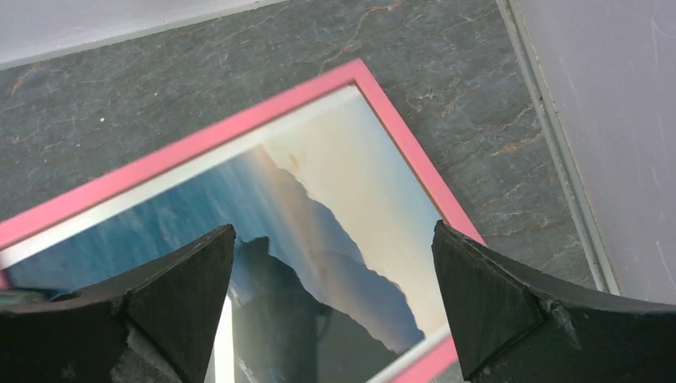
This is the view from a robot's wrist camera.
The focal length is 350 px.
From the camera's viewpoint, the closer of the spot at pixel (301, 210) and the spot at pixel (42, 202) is the spot at pixel (301, 210).
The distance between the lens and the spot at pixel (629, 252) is 0.37 m.
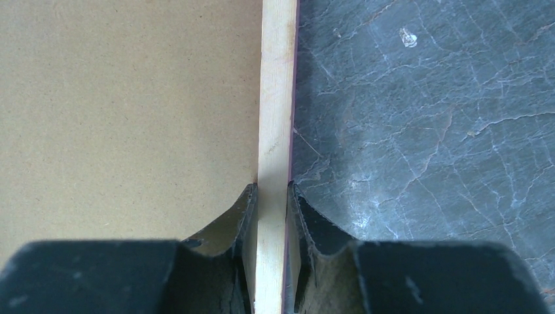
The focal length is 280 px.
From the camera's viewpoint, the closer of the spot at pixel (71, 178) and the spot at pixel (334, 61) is the spot at pixel (334, 61).
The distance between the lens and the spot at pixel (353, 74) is 0.14 m.
